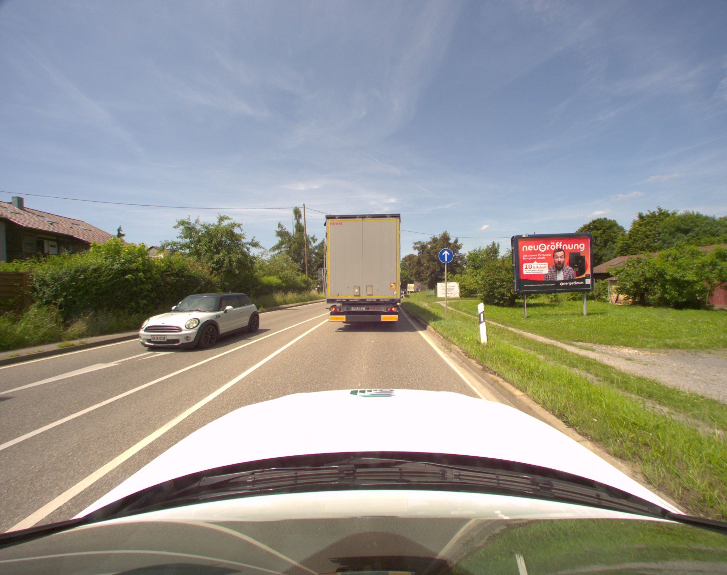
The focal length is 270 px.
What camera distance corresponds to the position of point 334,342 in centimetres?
771

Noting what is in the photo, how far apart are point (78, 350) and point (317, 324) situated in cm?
683

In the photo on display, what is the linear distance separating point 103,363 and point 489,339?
8.31 meters

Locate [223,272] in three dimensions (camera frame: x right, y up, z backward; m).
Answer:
(-9.06, 0.83, -16.98)

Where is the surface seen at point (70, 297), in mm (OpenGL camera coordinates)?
(-9405, -369, -8578)

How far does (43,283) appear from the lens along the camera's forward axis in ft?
27.3

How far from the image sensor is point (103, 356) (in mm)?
6363

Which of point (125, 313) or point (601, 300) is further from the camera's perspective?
point (601, 300)

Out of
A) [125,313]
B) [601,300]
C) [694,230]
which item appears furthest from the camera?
[694,230]

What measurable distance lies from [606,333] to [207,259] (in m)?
19.6

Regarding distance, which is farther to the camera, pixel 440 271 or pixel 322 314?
pixel 440 271

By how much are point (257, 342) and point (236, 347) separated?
652mm

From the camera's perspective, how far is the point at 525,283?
13.2 meters

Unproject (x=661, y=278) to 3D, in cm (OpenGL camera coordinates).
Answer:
(1580, 37, -1466)

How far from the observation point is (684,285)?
46.6ft

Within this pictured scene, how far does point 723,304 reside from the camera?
15.8m

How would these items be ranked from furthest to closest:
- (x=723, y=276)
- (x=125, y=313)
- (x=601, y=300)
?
(x=601, y=300), (x=723, y=276), (x=125, y=313)

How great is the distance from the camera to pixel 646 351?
7.48 meters

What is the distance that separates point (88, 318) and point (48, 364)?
3855 millimetres

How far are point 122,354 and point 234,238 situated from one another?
1251 cm

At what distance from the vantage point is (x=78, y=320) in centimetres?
885

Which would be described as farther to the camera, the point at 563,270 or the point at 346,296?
the point at 563,270

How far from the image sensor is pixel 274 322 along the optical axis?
12067 millimetres
